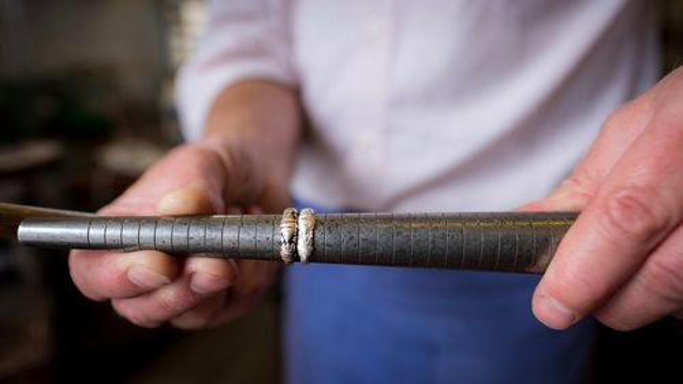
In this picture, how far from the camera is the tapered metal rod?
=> 24.9 centimeters
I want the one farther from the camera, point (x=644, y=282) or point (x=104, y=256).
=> point (x=104, y=256)
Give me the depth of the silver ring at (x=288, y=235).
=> 25.0 centimeters
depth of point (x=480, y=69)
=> 37.2 centimeters
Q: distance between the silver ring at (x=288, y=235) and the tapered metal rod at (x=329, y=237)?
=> 1.7 centimeters
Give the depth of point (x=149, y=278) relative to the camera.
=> 26.3 centimeters
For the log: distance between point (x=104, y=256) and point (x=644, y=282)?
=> 22.8 centimeters
